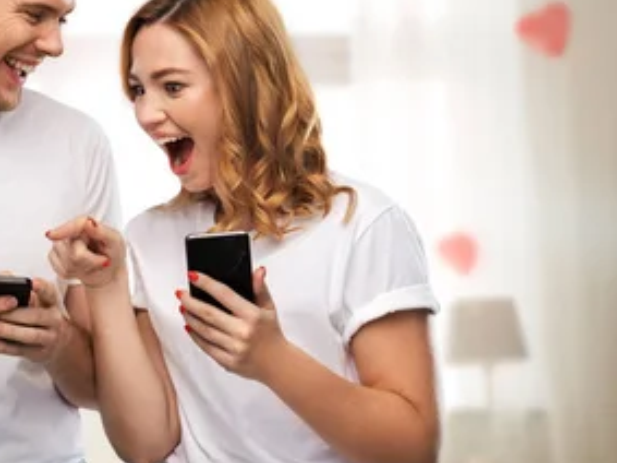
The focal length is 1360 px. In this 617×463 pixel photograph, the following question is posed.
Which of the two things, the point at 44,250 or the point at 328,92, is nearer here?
the point at 44,250

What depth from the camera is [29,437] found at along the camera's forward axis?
1.57 meters

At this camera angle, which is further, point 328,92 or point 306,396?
point 328,92

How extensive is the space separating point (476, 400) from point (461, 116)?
699 mm

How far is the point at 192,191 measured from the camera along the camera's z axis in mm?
1580

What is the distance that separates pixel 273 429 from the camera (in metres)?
1.46

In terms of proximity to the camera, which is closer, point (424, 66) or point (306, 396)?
point (306, 396)

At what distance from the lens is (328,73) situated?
341 centimetres

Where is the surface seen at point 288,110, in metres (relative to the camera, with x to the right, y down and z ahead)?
(-0.02, -0.14, 1.57)

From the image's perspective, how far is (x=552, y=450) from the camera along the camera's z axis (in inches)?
134

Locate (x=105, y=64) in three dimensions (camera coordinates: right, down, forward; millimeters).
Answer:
(-491, -405, 3274)

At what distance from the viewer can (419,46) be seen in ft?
11.3

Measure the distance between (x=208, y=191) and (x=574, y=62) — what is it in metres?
2.13

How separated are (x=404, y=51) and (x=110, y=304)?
2.06m

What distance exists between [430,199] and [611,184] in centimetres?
47

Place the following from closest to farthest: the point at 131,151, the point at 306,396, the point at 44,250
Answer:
1. the point at 306,396
2. the point at 44,250
3. the point at 131,151

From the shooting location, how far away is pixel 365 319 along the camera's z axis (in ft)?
4.71

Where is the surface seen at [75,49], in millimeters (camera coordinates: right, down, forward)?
(-564, -441, 3255)

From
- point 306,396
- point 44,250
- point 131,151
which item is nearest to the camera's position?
point 306,396

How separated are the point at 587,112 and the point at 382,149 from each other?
551 millimetres

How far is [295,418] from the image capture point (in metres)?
1.47

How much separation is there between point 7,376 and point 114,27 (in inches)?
72.8

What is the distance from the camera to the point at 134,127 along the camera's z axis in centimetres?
325
